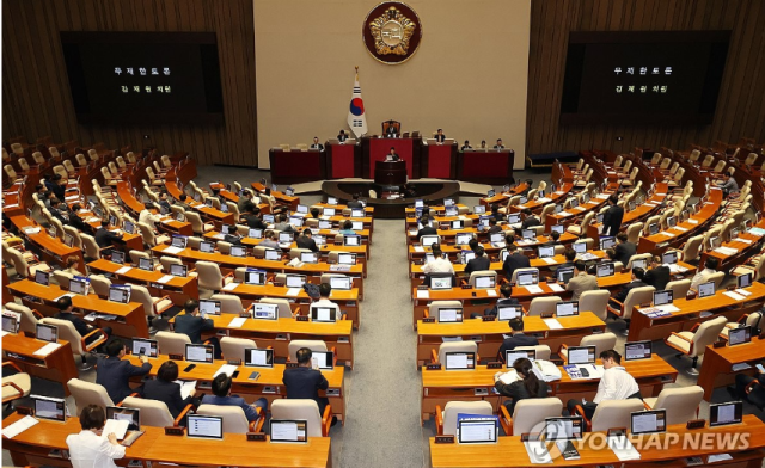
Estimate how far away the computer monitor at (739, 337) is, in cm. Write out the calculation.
Edges: (727, 335), (751, 335)
Physical size ≈ 31.3 cm
Size in pixels = 751 − 727 = 24 px
Focal length ≈ 550 px
Depth = focal length × physical size ÷ size in pixels = 550 × 31.3 ÷ 24 = 717.3 cm
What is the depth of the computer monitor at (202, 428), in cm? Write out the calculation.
Edges: (186, 425), (223, 428)
Physical size ≈ 36.6 cm
Size in pixels = √((223 − 186)² + (428 − 425)²) = 37 px
Depth = focal length × physical size ÷ size in pixels = 550 × 36.6 ÷ 37 = 544.1 cm
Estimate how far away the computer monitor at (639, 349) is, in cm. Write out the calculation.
Edges: (624, 351), (651, 349)
Physical size ≈ 35.8 cm
Size in pixels = √((651 − 624)² + (351 − 349)²) = 27 px
Depth = focal length × physical size ÷ size in pixels = 550 × 35.8 ÷ 27 = 729.3 cm
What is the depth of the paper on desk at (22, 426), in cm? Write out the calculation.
Edges: (3, 436), (35, 417)
Physical size ≈ 38.3 cm
Size in pixels = √((35 − 3)² + (436 − 417)²) = 37 px
Depth = focal length × physical size ÷ size in pixels = 550 × 38.3 ÷ 37 = 569.3 cm
